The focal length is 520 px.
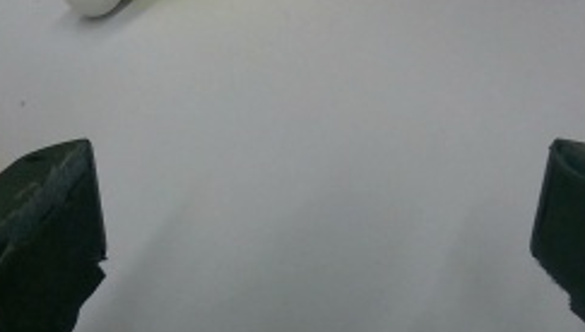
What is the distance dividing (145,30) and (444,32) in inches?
4.89

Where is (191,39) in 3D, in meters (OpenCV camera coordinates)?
(-0.042, -0.052, 0.217)

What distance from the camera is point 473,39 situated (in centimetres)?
19.2

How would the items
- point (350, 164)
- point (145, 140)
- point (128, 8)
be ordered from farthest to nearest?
point (128, 8) > point (145, 140) > point (350, 164)

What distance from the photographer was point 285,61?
19.9cm

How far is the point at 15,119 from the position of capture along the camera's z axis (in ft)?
0.652

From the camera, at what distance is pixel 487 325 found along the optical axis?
0.398 feet

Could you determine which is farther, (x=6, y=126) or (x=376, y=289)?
(x=6, y=126)

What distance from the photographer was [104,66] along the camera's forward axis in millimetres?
213

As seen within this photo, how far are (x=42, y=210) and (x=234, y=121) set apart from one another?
0.349 ft

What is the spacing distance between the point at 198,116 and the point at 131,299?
0.234 ft

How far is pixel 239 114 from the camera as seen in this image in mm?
183

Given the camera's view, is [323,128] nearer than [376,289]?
No

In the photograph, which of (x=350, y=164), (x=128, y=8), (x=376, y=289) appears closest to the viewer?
(x=376, y=289)

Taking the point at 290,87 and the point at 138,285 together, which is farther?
the point at 290,87

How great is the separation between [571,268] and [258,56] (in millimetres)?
143

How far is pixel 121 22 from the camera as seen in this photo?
9.21 inches

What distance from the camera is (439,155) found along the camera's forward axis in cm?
15.8

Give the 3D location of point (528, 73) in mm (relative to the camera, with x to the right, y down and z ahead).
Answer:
(78, -31, 176)

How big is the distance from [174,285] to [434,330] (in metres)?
0.068

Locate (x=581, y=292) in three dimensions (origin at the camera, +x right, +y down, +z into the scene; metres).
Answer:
(0.047, 0.020, 0.084)

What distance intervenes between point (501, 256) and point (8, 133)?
17.5 centimetres

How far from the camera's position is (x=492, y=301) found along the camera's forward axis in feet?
0.411
